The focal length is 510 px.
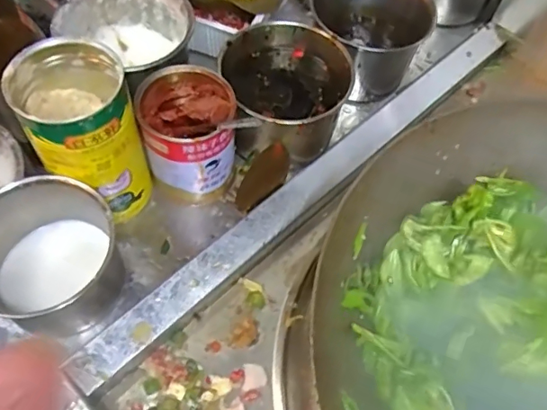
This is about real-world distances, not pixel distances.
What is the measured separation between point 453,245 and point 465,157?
0.099 meters

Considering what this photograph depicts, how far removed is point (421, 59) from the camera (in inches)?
28.58

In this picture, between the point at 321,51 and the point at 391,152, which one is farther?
the point at 321,51

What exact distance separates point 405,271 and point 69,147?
33.5cm

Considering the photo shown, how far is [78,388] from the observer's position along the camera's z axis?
19.10 inches

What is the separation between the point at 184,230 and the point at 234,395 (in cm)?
18.7

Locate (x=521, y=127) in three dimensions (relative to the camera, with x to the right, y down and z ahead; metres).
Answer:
(0.256, -0.080, 0.526)

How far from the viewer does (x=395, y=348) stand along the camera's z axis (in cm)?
48.4

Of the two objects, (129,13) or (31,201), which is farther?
(129,13)

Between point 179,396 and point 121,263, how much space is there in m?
0.152

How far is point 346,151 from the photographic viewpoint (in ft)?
2.140

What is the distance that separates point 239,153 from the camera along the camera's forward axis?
61.9 cm

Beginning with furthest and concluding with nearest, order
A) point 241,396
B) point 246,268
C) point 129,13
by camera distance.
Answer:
point 129,13, point 246,268, point 241,396

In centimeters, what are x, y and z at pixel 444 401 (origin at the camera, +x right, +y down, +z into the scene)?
(15.8, 18.1, 47.0)

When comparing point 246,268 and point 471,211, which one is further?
point 246,268

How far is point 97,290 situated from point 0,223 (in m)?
0.115

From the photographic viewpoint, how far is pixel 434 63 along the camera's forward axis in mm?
720

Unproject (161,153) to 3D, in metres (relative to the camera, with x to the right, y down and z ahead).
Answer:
(-0.113, -0.052, 0.513)

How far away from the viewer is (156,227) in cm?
58.1

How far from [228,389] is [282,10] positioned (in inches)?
21.25

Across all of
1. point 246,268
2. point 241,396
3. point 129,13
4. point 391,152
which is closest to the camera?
point 391,152

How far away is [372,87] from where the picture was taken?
676 millimetres

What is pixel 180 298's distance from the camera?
0.539 meters
